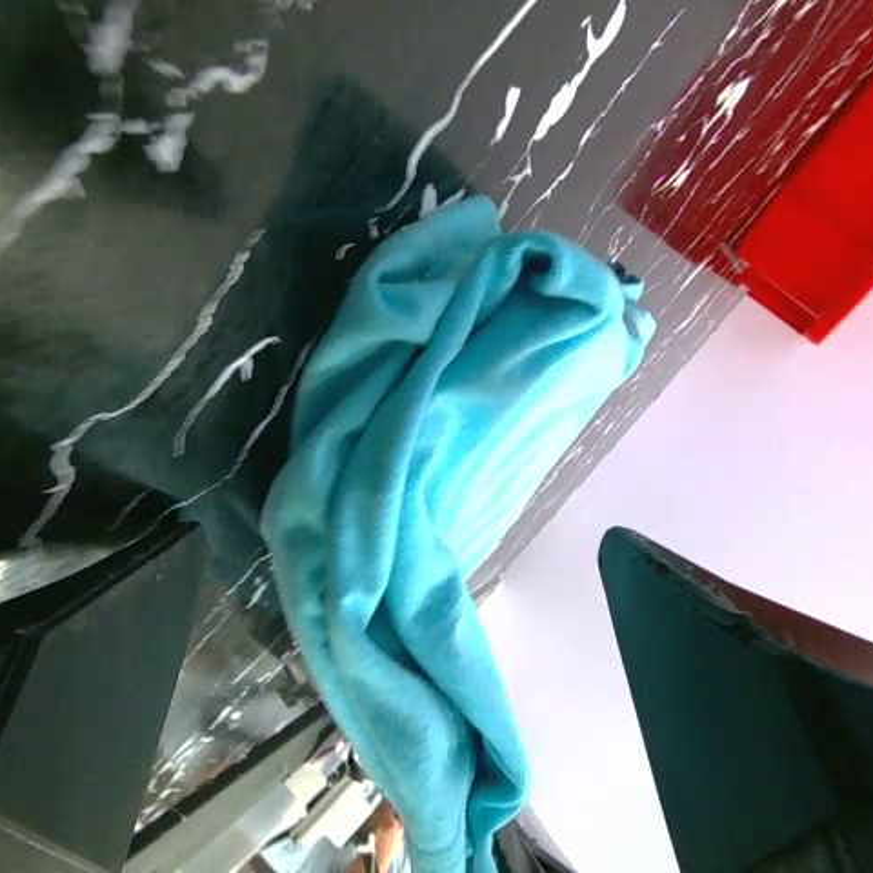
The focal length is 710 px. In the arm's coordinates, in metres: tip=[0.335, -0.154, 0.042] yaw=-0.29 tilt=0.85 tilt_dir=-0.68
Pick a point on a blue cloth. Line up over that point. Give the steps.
Blue cloth: pixel (479, 341)
Going straight down, the gripper lands at: (397, 535)
Gap right in the image: about 0.030 m
Gap up in the image: about 0.032 m
Image right, in the arm's axes = (cos(yaw), sin(yaw)) = (cos(-0.29), sin(-0.29)) = (0.958, -0.286)
Image up, in the arm's axes = (-sin(yaw), cos(yaw)) = (0.286, 0.958)
Move = gap right * image right + gap up * image up = 0.030 * (0.958, -0.286) + 0.032 * (0.286, 0.958) = (0.038, 0.022) m
Target = tip + move = (0.335, -0.154) + (0.038, 0.022) = (0.373, -0.132) m
Distance to move = sqrt(0.038^2 + 0.022^2) = 0.044 m
Lined up before moving (within 0.02 m)? 0.044 >= 0.02, so no
